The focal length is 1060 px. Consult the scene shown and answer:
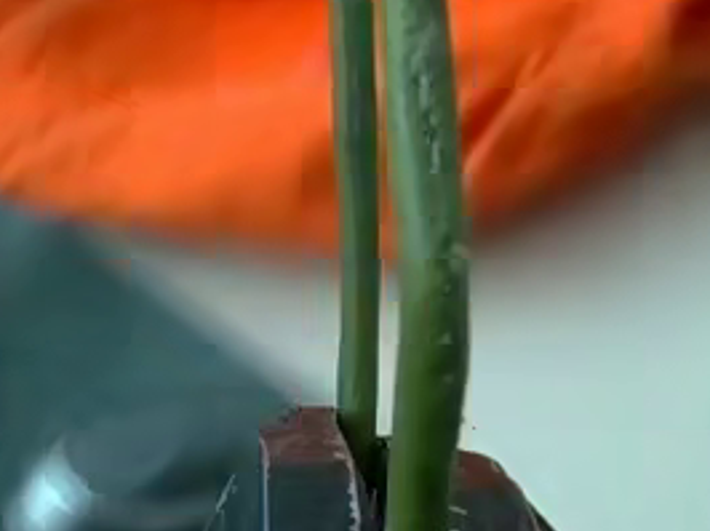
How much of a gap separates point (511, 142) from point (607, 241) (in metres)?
0.03

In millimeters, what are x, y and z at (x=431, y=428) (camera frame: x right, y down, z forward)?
(5, 10, 64)

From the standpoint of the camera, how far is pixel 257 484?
0.235 ft

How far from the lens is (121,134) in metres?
0.26

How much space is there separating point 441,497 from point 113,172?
0.20 meters

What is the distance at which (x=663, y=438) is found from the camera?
0.17 m

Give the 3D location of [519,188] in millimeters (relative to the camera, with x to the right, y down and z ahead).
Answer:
(28, -13, 184)

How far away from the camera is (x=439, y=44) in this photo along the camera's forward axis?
64 mm

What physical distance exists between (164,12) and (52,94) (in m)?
0.04

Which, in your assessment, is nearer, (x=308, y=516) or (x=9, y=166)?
(x=308, y=516)

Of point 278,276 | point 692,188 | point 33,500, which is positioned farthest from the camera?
point 33,500

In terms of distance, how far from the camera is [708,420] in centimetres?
16.5

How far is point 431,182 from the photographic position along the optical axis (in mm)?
63

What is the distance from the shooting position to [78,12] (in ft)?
1.03

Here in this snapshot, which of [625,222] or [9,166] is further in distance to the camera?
[9,166]

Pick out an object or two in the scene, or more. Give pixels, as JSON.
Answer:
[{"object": "hanger", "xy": [415, 148]}]

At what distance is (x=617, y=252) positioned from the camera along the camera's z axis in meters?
0.18

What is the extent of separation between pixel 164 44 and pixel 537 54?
131 mm
